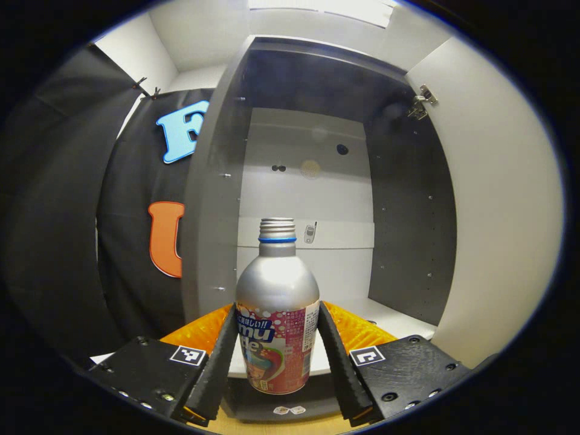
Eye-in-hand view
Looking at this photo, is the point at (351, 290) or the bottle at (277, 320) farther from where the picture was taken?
The point at (351, 290)
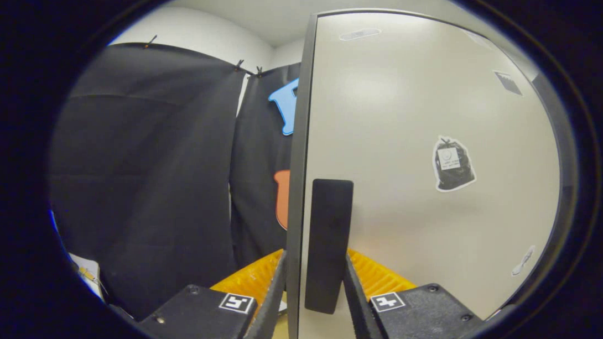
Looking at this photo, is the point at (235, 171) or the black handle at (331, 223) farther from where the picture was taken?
The point at (235, 171)
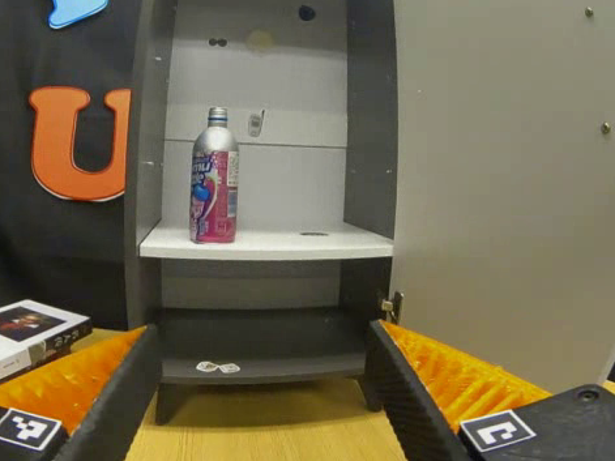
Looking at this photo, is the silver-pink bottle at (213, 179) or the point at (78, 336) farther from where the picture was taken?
The point at (78, 336)
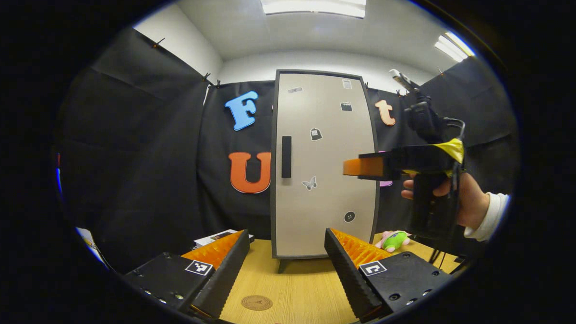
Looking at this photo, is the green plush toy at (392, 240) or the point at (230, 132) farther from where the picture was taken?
The point at (230, 132)
